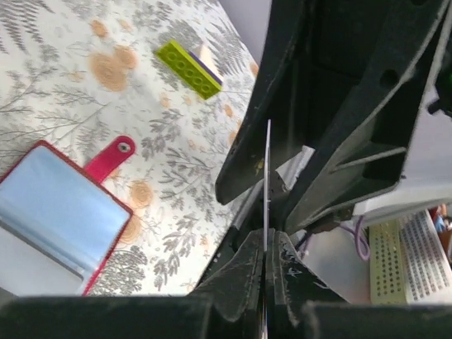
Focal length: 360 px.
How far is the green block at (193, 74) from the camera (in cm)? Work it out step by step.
Real span ≈ 9.4 cm
Edge pixels: (163, 46), (214, 94)
Span in the image = √((214 - 163)² + (94 - 46)²) = 70 px
Distance from the camera = focal length × real span / span in the image = 360 × 9.4 / 70 = 48.3 cm
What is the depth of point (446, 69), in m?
0.25
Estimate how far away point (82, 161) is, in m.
0.33
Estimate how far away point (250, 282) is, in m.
0.09
